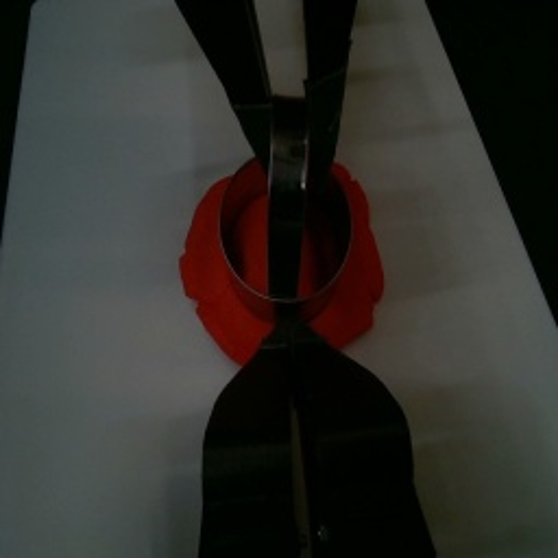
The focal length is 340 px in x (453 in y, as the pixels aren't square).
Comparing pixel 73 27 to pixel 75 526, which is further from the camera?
pixel 73 27

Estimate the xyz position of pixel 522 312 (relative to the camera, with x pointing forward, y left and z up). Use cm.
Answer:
(16.9, -12.1, -1.2)

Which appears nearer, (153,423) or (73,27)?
(153,423)

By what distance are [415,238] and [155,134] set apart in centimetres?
15.1

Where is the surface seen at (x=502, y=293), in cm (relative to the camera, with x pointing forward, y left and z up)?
(17.2, -11.3, -0.4)

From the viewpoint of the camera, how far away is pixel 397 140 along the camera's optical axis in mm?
198

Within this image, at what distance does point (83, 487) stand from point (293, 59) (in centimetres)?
20.6

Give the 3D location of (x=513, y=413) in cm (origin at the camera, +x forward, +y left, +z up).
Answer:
(15.5, -10.7, -4.5)

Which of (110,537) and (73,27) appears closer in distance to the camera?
(110,537)

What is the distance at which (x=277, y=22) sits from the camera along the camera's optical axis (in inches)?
8.81

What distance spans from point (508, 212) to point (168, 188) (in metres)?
0.19

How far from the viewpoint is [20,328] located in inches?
6.37

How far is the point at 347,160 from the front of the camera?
0.634 ft

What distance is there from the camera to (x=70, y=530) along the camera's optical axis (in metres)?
0.14

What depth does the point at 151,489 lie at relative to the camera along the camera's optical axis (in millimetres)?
143

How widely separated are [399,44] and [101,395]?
232 millimetres

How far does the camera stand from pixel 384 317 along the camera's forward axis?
167mm

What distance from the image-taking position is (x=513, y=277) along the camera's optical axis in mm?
174

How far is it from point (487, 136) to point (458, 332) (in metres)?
0.10

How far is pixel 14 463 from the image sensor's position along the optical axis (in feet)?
0.47
